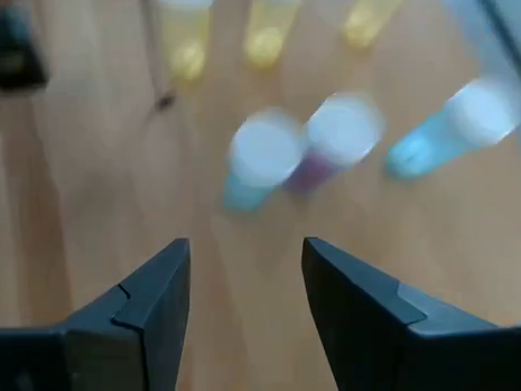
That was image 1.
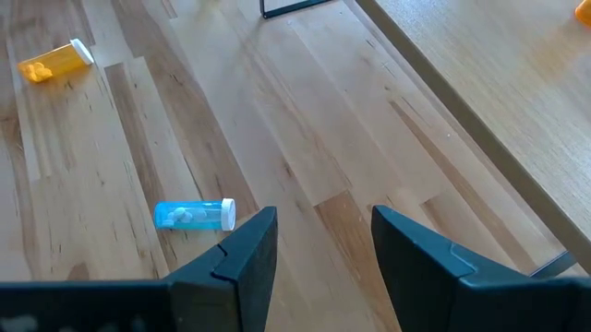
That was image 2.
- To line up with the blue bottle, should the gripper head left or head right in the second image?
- Left
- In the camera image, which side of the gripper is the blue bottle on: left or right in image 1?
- Right
